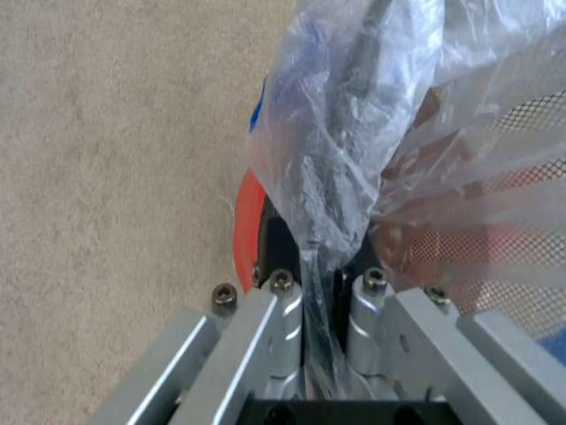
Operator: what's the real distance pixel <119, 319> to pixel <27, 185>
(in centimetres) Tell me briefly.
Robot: approx 16.6 cm
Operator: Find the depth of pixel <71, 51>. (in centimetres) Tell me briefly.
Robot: Around 36.1 cm.
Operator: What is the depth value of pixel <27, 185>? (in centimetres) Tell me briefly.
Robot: The depth is 34.8 cm.
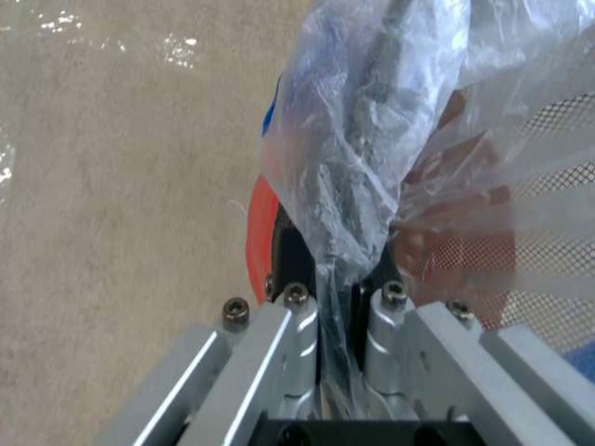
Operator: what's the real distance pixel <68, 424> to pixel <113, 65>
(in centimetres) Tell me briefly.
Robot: approx 38.5 cm
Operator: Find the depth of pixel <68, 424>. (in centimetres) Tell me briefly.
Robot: Around 40.8 cm.
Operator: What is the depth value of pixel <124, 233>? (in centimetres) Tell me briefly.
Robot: The depth is 43.8 cm.
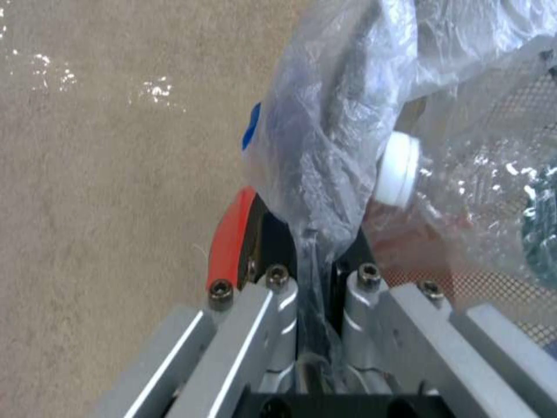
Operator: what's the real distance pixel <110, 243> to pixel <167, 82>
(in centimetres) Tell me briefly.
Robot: approx 21.3 cm
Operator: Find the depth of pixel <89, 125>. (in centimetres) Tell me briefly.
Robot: Around 42.9 cm.
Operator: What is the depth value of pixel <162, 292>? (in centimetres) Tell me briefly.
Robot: The depth is 42.5 cm.
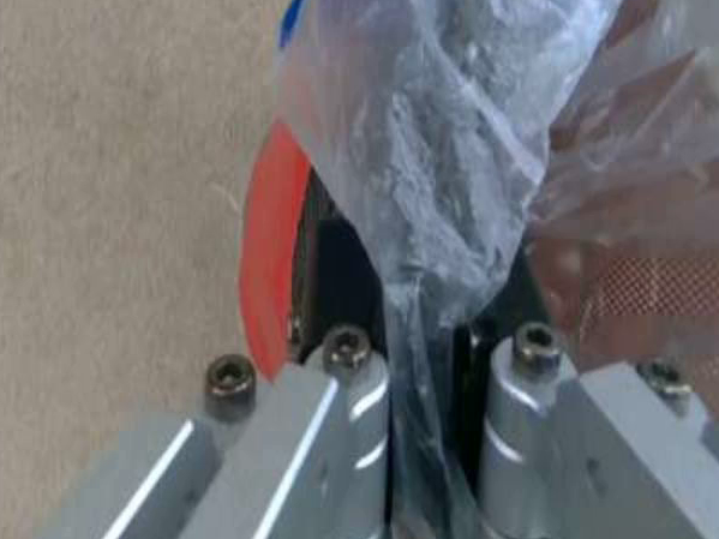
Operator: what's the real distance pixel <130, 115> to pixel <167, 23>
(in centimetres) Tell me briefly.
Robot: approx 6.0 cm
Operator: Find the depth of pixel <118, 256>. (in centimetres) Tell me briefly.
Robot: Around 42.0 cm.
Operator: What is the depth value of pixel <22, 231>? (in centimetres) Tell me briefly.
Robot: The depth is 40.4 cm.
